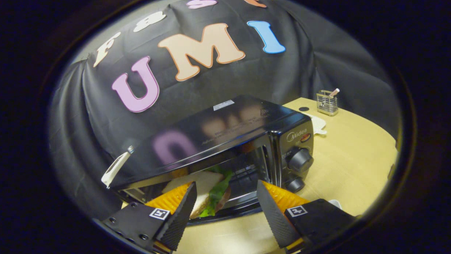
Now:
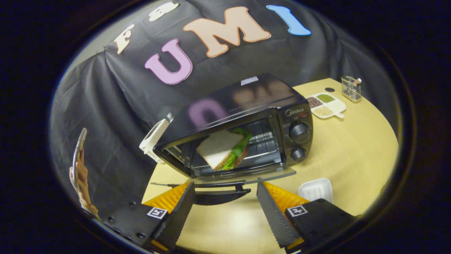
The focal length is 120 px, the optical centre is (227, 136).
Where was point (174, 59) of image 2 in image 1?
[141, 81]
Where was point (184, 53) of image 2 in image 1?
[153, 75]
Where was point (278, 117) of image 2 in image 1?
[276, 144]
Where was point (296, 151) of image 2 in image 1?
[293, 182]
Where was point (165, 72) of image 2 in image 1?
[130, 96]
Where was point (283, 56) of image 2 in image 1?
[254, 80]
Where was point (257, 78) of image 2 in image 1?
[232, 101]
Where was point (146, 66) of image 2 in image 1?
[113, 87]
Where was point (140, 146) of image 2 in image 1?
[102, 180]
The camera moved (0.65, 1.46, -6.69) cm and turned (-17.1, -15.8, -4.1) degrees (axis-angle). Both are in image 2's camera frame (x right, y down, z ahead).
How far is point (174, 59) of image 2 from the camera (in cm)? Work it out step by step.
Same point in image 1: (141, 81)
Lens distortion: too large to triangulate
Estimated depth: about 49.9 cm
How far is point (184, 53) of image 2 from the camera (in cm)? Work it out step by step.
Same point in image 1: (153, 75)
Lens distortion: too large to triangulate
Estimated depth: about 47.2 cm
